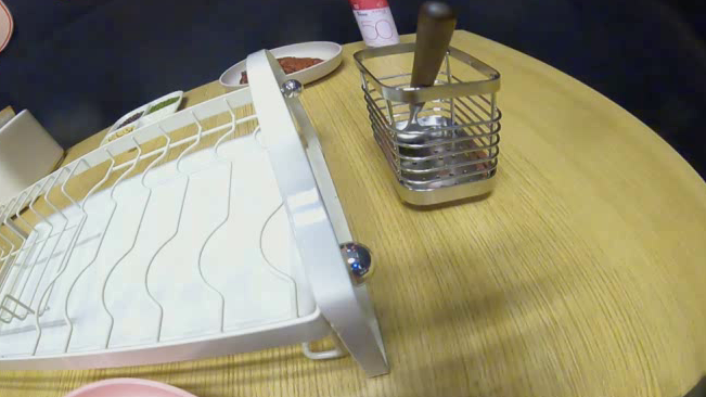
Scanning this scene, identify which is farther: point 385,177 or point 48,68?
point 48,68

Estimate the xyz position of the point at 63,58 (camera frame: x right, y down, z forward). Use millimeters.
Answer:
(-583, -417, 540)

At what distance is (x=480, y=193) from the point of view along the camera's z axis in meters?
0.23

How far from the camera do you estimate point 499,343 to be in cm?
15.5

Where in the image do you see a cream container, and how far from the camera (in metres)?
(11, 155), 0.395 metres

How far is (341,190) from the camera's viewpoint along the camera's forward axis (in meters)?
0.27

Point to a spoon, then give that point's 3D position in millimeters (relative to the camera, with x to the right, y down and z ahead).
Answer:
(426, 73), at (39, -71, 162)

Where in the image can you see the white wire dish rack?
(157, 246)

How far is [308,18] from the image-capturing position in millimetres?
635

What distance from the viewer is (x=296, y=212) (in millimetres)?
97

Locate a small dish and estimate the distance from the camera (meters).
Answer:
[146, 111], 0.556 meters

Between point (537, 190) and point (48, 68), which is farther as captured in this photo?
point (48, 68)

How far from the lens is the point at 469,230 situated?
0.21m

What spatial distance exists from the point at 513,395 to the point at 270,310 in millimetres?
147

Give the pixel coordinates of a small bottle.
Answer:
(370, 5)

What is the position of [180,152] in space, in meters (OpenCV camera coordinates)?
(-0.192, -0.068, 0.374)

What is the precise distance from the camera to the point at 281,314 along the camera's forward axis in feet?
0.62

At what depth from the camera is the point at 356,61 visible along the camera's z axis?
0.762ft

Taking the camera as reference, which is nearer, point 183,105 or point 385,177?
point 385,177

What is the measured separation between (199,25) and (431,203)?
0.65 metres

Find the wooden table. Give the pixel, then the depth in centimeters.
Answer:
(548,322), 15.8 centimeters

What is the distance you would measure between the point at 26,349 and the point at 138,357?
20.6 centimetres

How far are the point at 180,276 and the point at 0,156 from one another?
0.49m
